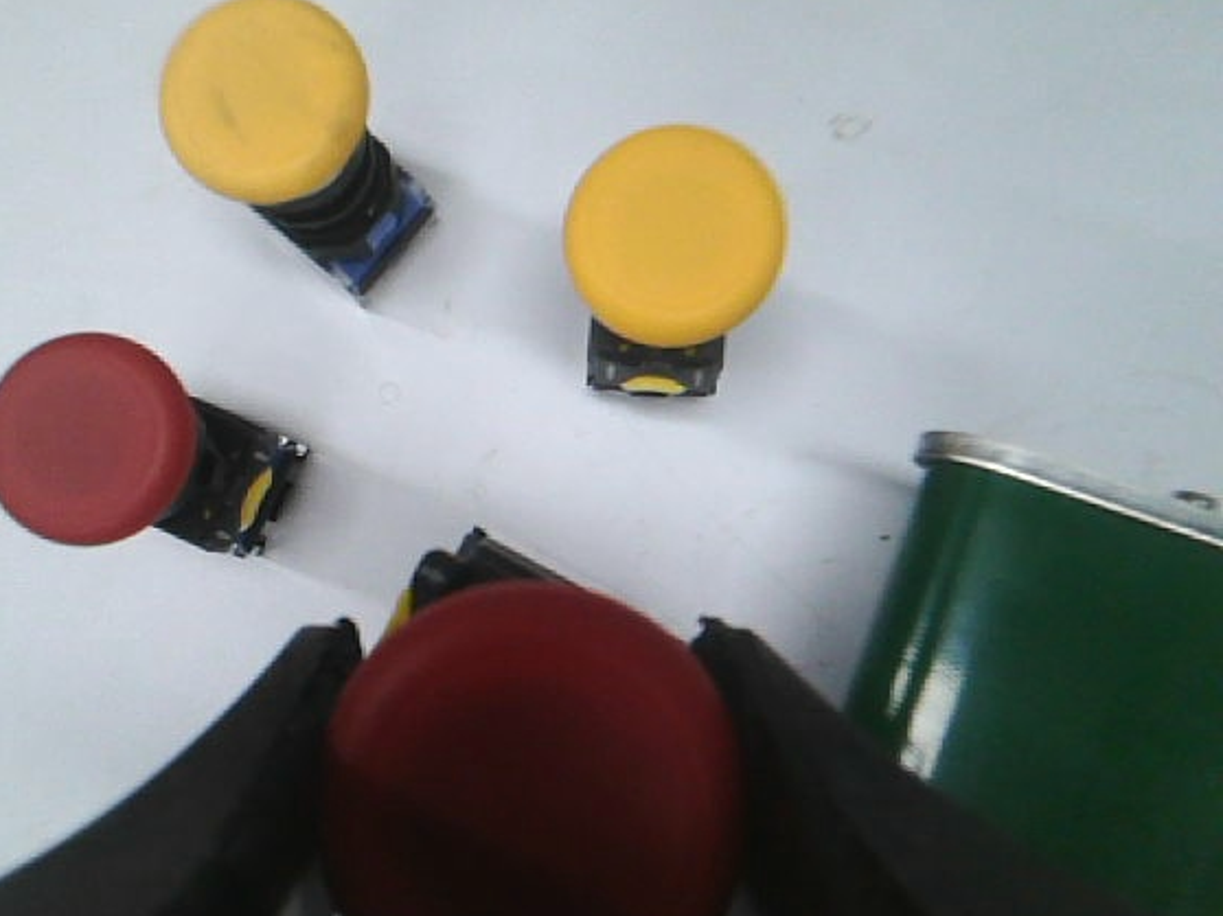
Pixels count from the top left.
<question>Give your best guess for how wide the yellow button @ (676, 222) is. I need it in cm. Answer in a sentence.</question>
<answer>Side to side, the width of the yellow button @ (676, 222) is about 3.8 cm.</answer>
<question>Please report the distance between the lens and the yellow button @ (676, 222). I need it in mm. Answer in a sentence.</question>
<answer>Measured from the camera, the yellow button @ (676, 222) is 186 mm away.</answer>
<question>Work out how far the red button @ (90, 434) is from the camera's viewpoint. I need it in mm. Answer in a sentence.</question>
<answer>Seen from the camera, the red button @ (90, 434) lies at a depth of 190 mm.</answer>
